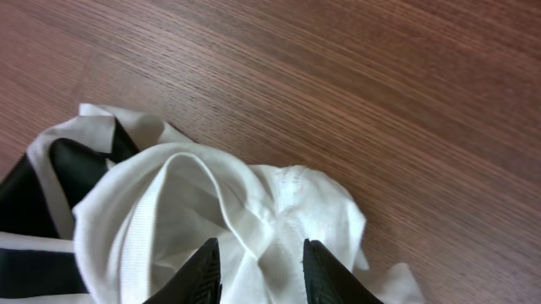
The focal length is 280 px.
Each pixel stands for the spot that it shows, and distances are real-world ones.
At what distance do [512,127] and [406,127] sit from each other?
59 mm

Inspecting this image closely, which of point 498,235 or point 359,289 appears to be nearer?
point 359,289

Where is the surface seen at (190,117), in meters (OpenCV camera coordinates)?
(-0.052, -0.023, 0.186)

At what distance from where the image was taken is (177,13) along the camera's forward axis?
0.191 m

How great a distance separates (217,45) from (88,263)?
0.145 meters

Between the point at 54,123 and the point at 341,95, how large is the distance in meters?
0.207

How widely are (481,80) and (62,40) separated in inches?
11.28

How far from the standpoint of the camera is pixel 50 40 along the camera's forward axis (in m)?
0.205

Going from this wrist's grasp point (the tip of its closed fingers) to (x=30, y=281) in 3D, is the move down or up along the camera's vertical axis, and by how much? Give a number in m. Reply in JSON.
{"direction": "down", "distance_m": 0.019}

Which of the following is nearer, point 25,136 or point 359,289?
point 359,289

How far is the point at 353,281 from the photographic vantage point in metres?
0.064

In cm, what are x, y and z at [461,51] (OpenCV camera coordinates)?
(11.7, -6.0, 16.4)

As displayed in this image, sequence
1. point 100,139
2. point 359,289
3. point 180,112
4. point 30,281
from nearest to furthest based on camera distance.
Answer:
point 359,289 < point 30,281 < point 100,139 < point 180,112

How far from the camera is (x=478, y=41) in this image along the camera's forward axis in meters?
0.163

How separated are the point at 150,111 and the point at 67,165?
0.076 m

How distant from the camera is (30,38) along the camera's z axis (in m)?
0.207

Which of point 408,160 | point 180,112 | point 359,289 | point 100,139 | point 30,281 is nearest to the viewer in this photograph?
point 359,289

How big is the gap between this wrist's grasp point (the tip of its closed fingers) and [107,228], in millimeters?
69

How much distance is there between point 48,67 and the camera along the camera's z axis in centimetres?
20.4

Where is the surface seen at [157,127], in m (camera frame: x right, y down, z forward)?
(-0.075, -0.017, 0.187)

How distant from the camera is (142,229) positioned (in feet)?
0.384

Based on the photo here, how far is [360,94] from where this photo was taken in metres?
0.171

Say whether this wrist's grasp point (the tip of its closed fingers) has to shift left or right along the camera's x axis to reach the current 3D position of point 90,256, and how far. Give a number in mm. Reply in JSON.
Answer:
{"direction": "left", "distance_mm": 71}

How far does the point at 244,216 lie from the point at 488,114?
156mm

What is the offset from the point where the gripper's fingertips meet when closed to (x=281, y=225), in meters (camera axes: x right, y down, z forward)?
(0.008, 0.009, 0.068)

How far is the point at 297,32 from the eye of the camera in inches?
7.02

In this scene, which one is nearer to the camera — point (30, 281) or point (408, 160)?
point (30, 281)
